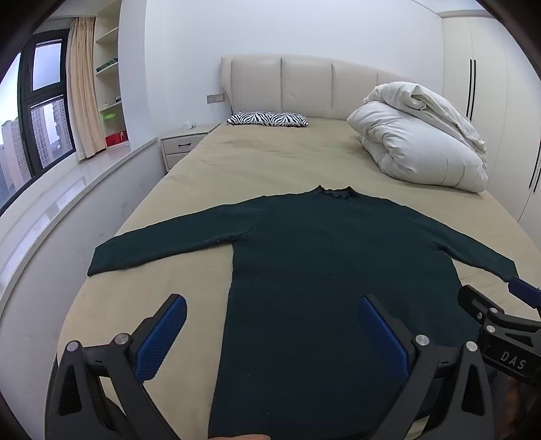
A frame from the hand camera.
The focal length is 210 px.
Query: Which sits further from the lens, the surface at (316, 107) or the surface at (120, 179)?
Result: the surface at (316, 107)
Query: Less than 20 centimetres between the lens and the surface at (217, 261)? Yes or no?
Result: no
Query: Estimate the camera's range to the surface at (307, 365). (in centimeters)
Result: 22 centimetres
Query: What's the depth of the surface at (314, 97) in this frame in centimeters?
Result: 150 centimetres
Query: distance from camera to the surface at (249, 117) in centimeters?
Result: 140 centimetres
